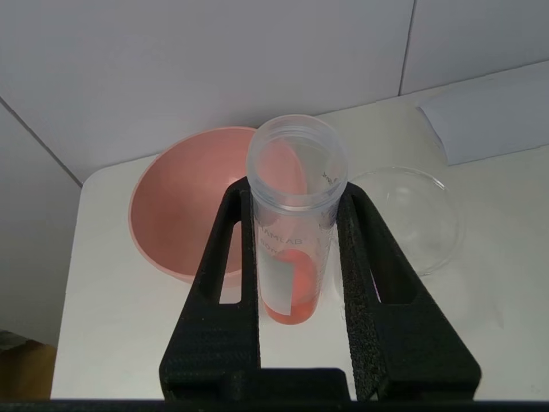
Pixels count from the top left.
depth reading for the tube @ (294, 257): 13 centimetres.
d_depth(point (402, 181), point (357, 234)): 27 centimetres.
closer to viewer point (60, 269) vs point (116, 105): Point (116, 105).
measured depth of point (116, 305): 34 centimetres.
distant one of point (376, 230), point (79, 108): Point (79, 108).
